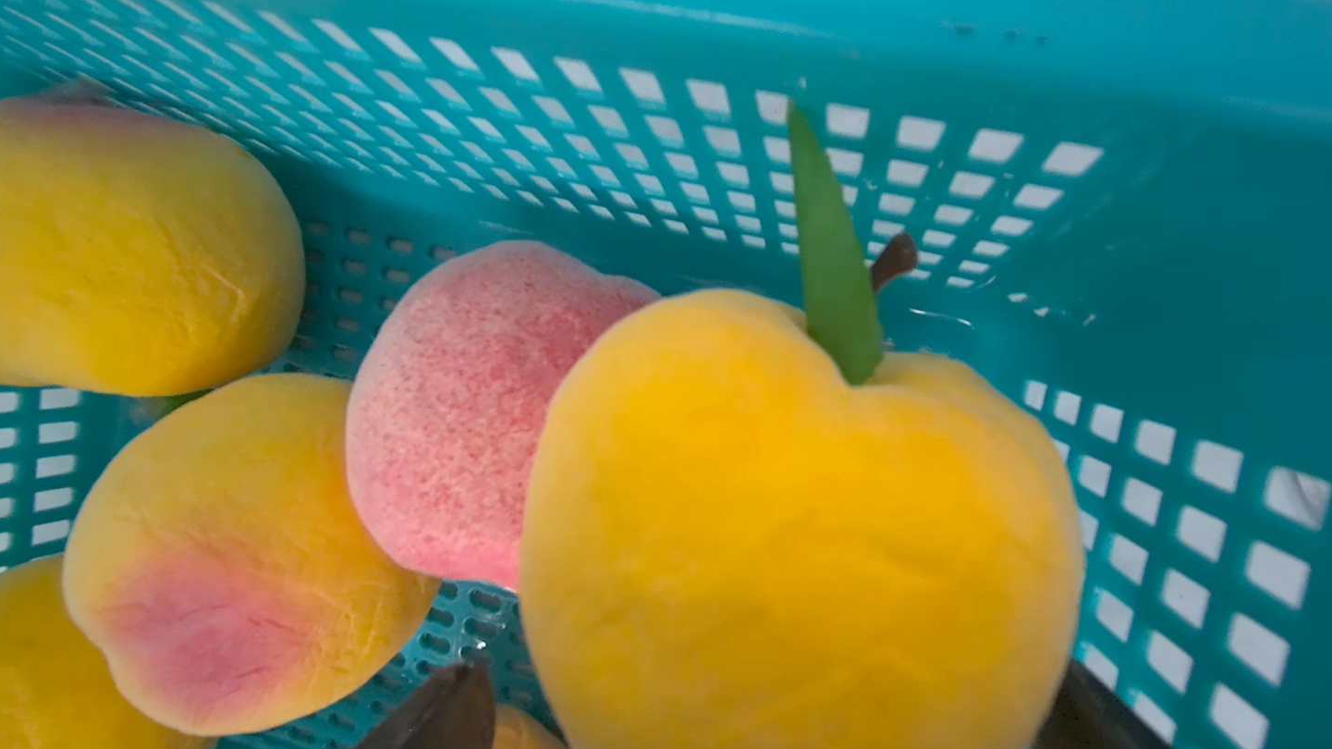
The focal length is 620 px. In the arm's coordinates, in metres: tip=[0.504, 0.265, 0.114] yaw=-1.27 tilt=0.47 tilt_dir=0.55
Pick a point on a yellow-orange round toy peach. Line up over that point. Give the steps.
Yellow-orange round toy peach: at (794, 580)
Spot straight below the gripper: (760, 701)
Error right in the picture ≈ 0.006 m
Error up in the picture ≈ 0.027 m
Picture right, in the arm's axes = (cos(yaw), sin(yaw)) = (cos(-1.27), sin(-1.27)) = (0.296, -0.955)
Picture up, in the arm's axes = (-sin(yaw), cos(yaw)) = (0.955, 0.296)
Move = error right × picture right + error up × picture up = 0.006 × (0.296, -0.955) + 0.027 × (0.955, 0.296) = (0.028, 0.002) m
New position = tip + move = (0.504, 0.265) + (0.028, 0.002) = (0.532, 0.267) m
Length of the move = √(0.028² + 0.002²) = 0.028 m
Already lined up (within 0.02 m)? 0.028 ≥ 0.02, so no
